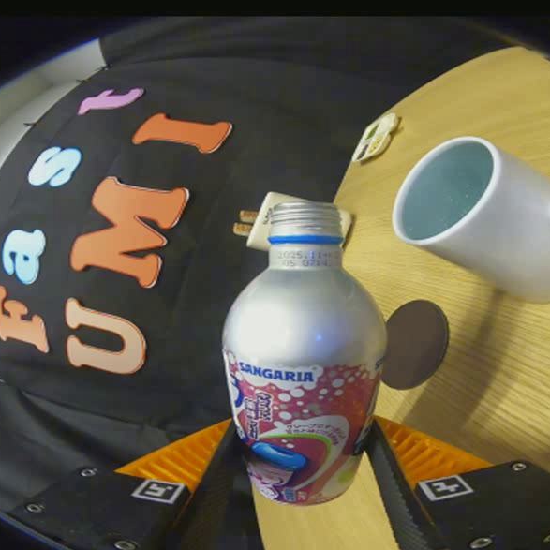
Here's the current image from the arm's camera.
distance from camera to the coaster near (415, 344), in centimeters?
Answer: 20 cm.
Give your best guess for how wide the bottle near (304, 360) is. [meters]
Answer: 0.06 m.
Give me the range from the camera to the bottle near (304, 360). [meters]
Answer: 0.09 m.
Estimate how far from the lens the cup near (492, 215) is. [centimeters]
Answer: 8 cm.
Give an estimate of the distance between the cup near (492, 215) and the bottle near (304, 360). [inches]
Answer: 3 in.
